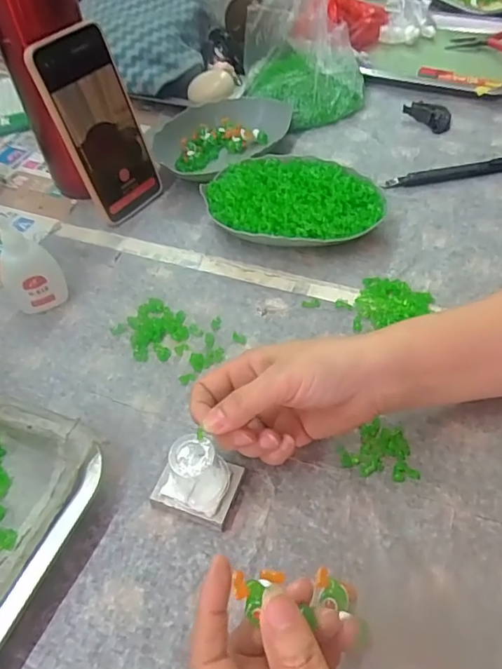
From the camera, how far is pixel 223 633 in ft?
0.684

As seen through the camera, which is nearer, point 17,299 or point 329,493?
point 329,493

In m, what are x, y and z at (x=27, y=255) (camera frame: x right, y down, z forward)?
(-0.175, -0.062, 0.402)

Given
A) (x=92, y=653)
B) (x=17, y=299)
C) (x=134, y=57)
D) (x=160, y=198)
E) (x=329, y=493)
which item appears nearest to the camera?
(x=92, y=653)

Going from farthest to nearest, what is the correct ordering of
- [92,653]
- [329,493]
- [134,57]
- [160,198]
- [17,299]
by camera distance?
[134,57]
[160,198]
[17,299]
[329,493]
[92,653]

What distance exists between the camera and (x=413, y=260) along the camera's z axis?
17.87 inches

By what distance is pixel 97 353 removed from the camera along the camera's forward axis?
409 millimetres

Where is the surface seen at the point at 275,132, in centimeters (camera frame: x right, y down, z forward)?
(2.8, -23.3, 59.1)

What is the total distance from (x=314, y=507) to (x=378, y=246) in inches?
9.94

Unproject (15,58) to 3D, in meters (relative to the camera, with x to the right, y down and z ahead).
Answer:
(-0.200, -0.234, 0.435)

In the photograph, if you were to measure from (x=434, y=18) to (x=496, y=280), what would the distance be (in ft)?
1.606

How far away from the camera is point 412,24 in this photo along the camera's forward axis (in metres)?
0.709

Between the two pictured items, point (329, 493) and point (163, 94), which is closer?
point (329, 493)

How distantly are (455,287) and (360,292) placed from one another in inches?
3.13

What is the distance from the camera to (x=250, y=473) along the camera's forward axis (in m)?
0.339

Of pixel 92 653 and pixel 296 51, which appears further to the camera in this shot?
pixel 296 51

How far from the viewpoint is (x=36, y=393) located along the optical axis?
38.8 centimetres

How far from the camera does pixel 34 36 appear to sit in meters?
0.422

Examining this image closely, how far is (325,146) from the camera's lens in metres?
0.572

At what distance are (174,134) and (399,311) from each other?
0.329 meters

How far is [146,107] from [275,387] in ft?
1.618

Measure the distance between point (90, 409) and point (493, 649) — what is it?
0.949 feet

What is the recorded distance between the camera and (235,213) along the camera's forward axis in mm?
460
